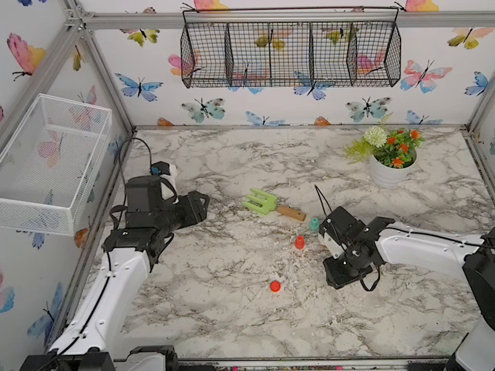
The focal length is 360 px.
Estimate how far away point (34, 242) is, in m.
0.826
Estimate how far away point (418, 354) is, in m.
0.799
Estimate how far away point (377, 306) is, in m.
0.863
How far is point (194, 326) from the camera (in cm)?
83.3
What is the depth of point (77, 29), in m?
0.937
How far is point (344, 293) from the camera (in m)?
0.880
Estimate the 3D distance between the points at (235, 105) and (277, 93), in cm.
14.8
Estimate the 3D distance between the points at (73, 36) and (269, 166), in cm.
63.8
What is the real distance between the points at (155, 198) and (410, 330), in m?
0.636
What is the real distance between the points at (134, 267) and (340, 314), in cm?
51.6
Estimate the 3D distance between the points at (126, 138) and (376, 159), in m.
0.852
